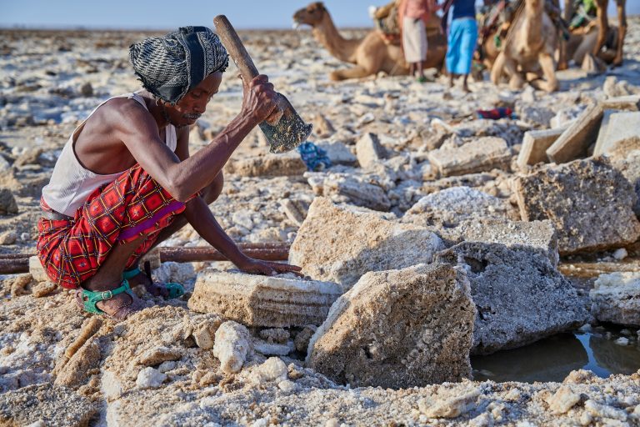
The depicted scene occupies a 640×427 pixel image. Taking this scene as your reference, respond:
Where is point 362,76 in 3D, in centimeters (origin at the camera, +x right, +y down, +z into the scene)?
(83, -266, 1244)

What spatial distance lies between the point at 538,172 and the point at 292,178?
2.29m

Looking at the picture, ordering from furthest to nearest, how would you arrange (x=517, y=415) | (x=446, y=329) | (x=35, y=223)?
(x=35, y=223) → (x=446, y=329) → (x=517, y=415)

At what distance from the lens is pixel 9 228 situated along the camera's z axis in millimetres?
4391

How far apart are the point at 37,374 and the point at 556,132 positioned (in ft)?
14.1

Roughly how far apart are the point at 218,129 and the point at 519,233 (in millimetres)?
5098

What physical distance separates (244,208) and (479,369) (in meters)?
2.48

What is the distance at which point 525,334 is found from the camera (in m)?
2.88

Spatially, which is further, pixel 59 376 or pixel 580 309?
pixel 580 309

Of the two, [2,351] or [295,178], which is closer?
[2,351]

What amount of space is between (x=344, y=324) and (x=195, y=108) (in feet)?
3.66

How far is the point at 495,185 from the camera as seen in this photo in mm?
5023

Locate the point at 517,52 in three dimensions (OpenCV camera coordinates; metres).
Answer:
(3.09, -2.52, 10.04)

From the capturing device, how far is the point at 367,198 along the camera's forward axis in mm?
4715

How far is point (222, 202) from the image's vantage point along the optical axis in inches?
197

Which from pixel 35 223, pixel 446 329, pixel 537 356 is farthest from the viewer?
pixel 35 223

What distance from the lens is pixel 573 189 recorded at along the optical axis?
153 inches

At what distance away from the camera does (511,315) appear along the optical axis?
9.50ft

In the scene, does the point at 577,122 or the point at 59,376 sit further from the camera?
the point at 577,122

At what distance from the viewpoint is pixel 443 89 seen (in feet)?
33.8

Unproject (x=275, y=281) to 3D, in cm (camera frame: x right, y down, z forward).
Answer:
(-18, 27, 256)

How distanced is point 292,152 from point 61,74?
10.0m

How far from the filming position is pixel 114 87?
12.1 metres
